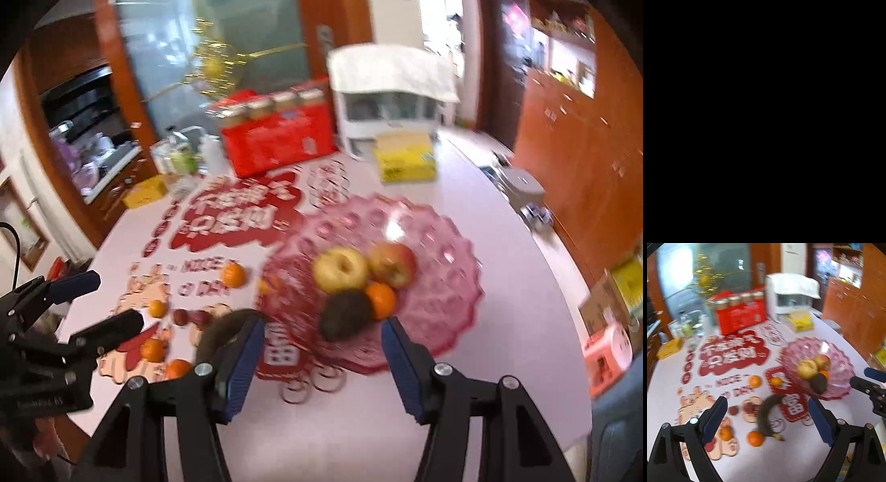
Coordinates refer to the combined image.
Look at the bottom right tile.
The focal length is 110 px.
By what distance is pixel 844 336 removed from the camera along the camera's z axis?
167.5cm

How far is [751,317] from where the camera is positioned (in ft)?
1.936

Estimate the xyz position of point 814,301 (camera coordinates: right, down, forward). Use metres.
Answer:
(1.345, -1.741, 2.701)

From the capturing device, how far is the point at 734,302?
502 mm

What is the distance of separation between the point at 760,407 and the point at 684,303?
2.467 feet

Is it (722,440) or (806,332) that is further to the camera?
(806,332)

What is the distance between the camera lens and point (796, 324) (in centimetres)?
54.9

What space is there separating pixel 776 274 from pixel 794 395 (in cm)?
58.3

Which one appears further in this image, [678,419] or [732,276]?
[732,276]

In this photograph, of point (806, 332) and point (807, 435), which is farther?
point (806, 332)

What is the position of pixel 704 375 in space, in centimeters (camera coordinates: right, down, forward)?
(-24.9, 5.1, 40.1)

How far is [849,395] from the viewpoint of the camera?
0.320 meters

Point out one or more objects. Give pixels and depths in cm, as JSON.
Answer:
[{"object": "table", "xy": [831, 331], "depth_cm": 60.2}, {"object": "whole dark banana", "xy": [765, 415], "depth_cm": 27.8}]

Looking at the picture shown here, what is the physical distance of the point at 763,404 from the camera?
29.6cm

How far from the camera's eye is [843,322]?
5.254 ft

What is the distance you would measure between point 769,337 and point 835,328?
1180mm

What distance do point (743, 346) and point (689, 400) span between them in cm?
33.4

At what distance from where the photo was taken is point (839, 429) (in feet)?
0.196
